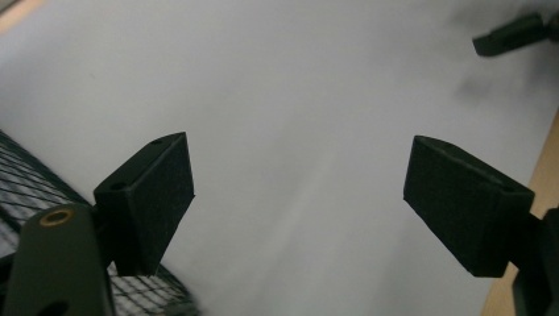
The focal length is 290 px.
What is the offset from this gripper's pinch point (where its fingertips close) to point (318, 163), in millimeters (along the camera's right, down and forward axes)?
(21, 3, 116)

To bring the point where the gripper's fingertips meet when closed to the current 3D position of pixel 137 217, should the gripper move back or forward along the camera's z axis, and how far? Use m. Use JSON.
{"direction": "back", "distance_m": 0.040}

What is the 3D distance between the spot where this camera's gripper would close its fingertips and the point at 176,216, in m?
0.050

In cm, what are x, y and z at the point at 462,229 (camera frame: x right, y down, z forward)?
(5.0, 2.0, 7.9)

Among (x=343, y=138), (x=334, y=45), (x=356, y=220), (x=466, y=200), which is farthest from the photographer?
(x=334, y=45)

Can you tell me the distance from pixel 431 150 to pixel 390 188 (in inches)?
5.28

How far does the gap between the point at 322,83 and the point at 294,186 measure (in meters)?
0.100

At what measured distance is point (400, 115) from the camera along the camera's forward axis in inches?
9.50

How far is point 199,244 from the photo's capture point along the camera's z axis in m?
0.209

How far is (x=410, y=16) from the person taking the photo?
0.286 metres

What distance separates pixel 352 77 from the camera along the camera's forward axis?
0.850 feet

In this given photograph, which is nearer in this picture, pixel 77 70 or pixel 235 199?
pixel 235 199

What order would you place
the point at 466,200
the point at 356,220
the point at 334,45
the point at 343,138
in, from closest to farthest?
the point at 466,200 < the point at 356,220 < the point at 343,138 < the point at 334,45

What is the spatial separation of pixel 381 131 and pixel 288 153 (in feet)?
0.262

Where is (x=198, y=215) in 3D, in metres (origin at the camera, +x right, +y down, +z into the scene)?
(-0.062, 0.043, 0.217)

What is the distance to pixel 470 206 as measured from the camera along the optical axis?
0.248 ft

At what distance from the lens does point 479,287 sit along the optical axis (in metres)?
0.188

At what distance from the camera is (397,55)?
0.875ft

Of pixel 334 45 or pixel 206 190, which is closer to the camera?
pixel 206 190

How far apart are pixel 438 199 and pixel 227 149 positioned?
6.95 inches

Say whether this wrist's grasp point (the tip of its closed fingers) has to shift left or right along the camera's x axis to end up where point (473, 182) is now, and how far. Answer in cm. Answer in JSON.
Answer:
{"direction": "right", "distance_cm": 4.1}

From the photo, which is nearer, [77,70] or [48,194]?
[48,194]

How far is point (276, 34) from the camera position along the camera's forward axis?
0.284 m

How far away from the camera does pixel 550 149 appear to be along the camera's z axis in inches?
8.81

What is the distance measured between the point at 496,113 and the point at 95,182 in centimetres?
33.5

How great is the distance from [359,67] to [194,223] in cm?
19.7

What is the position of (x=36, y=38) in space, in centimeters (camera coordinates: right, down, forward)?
(-25.5, -12.5, 29.8)
